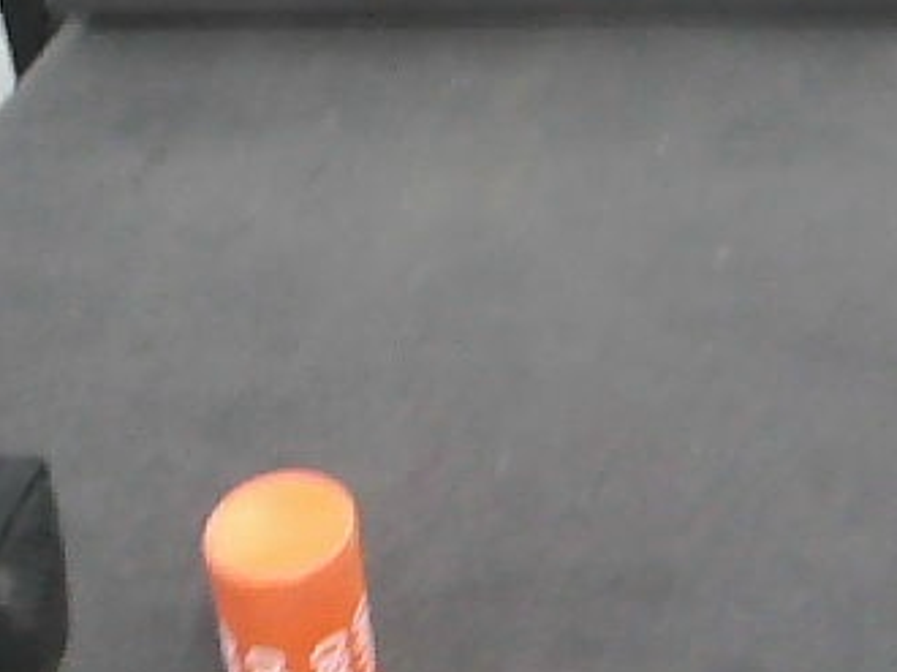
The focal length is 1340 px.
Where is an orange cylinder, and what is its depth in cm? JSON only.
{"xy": [292, 616], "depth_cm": 39.5}
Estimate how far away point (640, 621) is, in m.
0.47
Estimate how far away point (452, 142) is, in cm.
76.8
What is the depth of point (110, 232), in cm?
69.7
